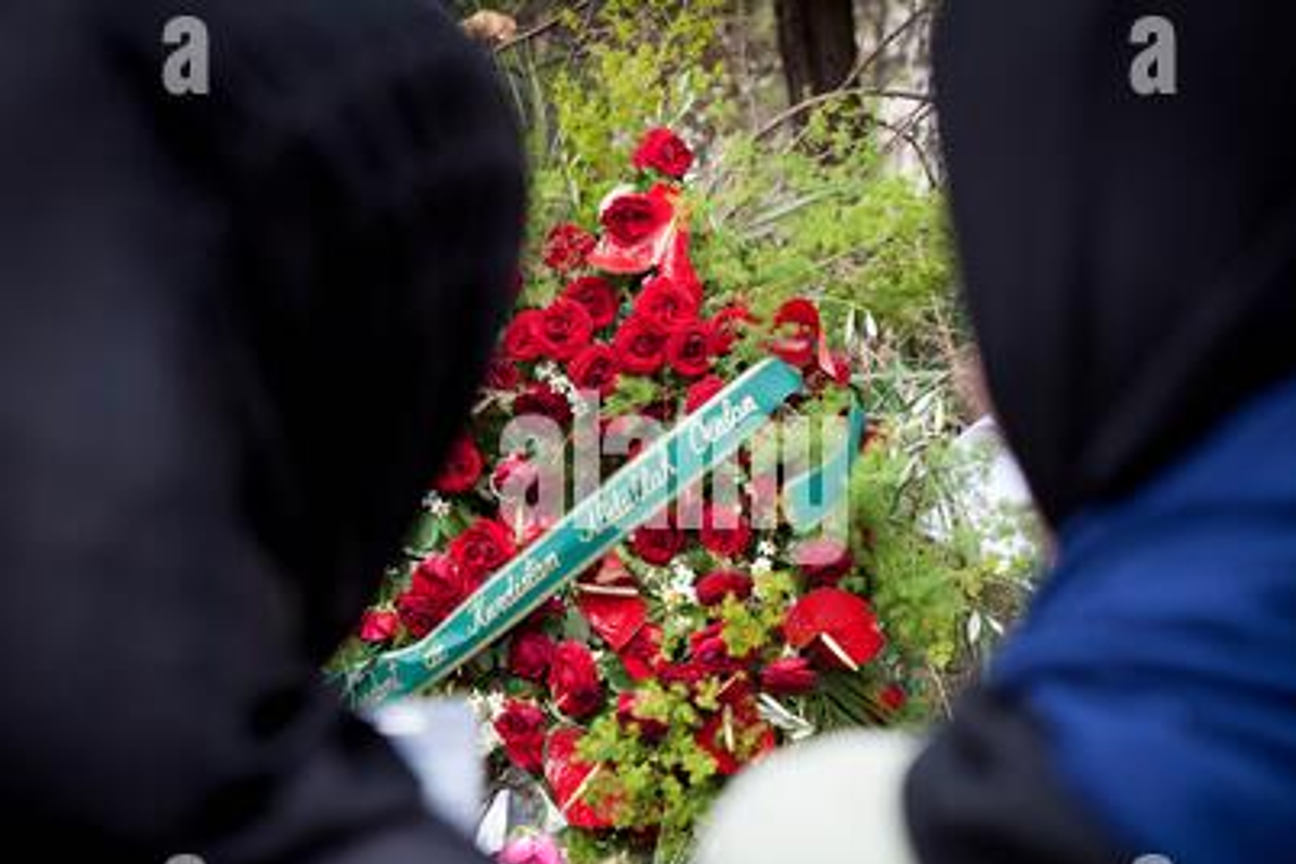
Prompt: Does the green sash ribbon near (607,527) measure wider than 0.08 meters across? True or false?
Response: false

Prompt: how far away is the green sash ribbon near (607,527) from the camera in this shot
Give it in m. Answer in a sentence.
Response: Measured from the camera, the green sash ribbon near (607,527) is 2.663 meters away.

